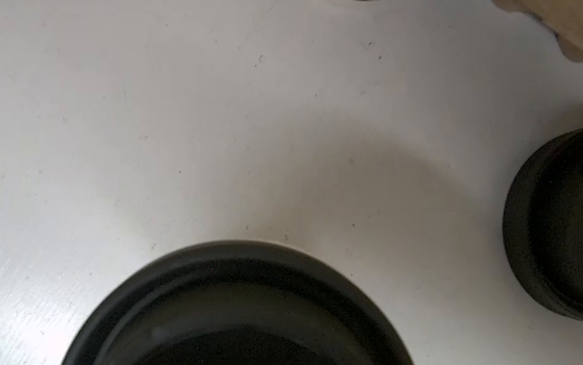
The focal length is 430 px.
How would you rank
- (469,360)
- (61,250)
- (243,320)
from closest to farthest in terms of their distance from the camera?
(243,320) < (61,250) < (469,360)

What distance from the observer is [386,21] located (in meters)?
0.230

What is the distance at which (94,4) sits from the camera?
20.9cm

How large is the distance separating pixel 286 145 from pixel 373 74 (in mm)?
54

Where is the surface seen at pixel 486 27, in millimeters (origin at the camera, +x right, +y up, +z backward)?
(94, 70, -237)

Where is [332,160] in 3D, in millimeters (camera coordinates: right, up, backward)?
(19, 9, -219)

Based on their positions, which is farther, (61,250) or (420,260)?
(420,260)

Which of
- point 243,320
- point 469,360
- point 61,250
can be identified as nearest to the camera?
point 243,320

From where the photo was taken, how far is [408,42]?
0.756 ft

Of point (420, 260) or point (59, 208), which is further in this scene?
point (420, 260)

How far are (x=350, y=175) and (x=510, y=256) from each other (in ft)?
0.289

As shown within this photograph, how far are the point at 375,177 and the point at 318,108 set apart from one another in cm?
4.2

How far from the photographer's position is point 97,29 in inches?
8.18

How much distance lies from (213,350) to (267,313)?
13 millimetres

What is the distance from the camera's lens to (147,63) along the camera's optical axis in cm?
21.0

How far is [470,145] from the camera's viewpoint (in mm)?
231

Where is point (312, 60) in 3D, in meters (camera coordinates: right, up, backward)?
(0.009, 0.055, -0.222)

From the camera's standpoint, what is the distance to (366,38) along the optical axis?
0.227 meters

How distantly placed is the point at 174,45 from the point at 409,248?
0.150 meters

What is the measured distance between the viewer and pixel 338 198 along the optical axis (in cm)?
21.8

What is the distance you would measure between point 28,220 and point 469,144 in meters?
0.221

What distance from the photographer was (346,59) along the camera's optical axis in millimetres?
225

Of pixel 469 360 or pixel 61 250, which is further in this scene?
pixel 469 360
